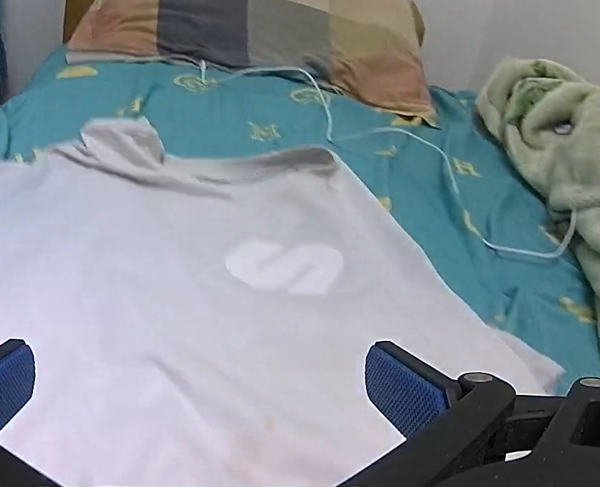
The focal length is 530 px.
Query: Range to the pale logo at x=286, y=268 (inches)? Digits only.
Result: 17.4
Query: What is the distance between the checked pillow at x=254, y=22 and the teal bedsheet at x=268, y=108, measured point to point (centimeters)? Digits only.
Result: 27.9
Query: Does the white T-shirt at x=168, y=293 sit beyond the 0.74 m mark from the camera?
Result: nope
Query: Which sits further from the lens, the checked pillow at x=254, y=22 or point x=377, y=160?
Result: checked pillow at x=254, y=22
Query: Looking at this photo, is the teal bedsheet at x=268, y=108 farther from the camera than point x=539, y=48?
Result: nope
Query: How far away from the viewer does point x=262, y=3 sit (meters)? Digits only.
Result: 0.980
